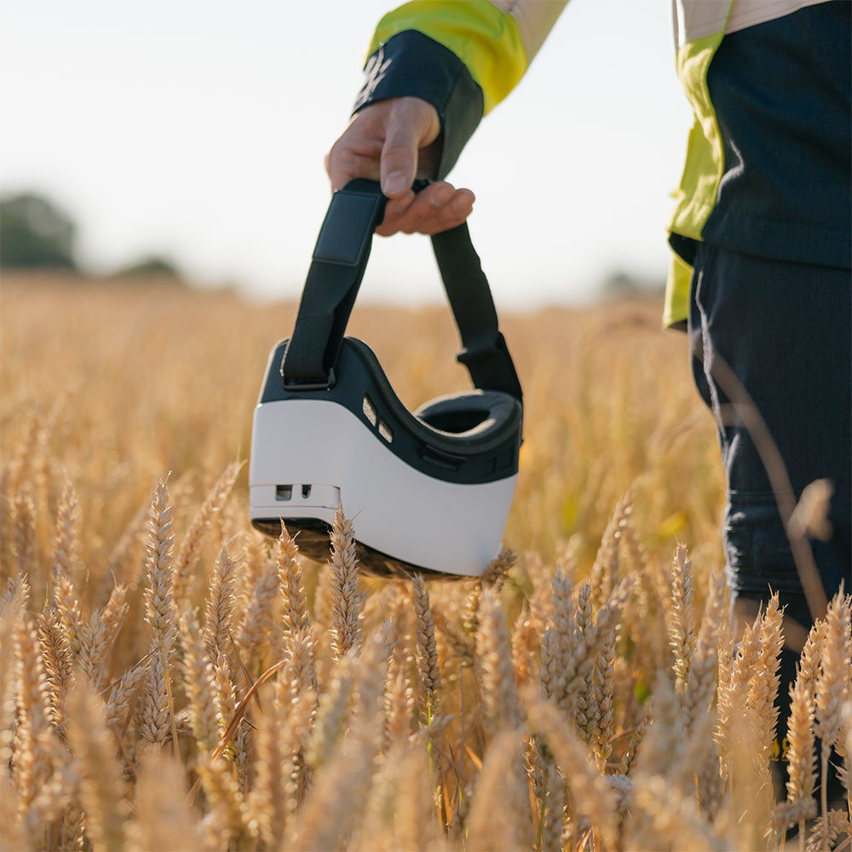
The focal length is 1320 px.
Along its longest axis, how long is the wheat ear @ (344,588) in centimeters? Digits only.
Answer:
9.4
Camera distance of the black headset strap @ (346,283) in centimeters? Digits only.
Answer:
91.9
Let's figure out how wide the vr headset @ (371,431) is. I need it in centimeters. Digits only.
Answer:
19.5
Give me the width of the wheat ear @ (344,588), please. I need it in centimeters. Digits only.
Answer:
1.6
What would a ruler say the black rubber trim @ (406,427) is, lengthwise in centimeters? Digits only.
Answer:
19.3
